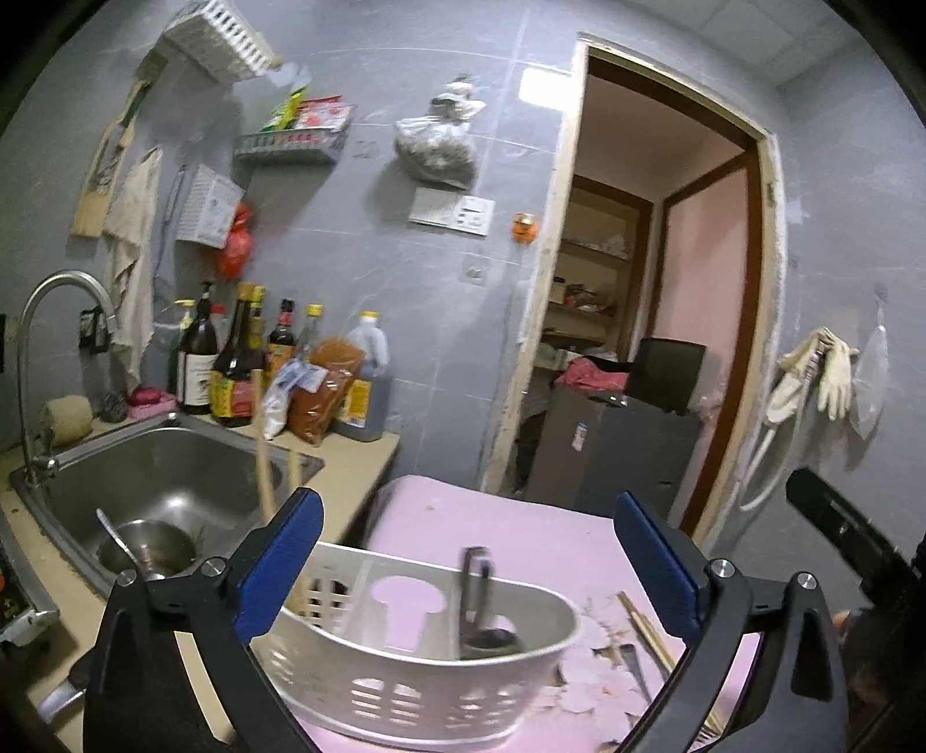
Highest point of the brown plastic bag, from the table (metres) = 0.163
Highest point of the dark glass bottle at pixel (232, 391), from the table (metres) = 0.177
